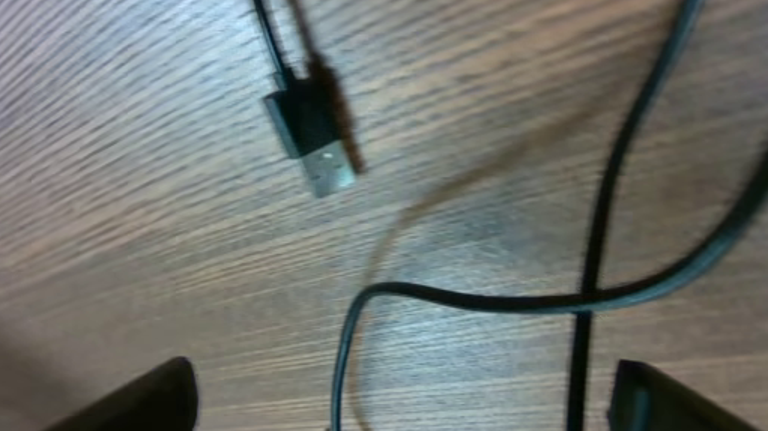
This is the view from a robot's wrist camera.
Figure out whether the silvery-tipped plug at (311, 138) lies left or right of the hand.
left
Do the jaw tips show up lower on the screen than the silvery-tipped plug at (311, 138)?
yes
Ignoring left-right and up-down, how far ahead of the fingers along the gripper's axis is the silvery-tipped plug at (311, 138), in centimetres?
4.2 centimetres
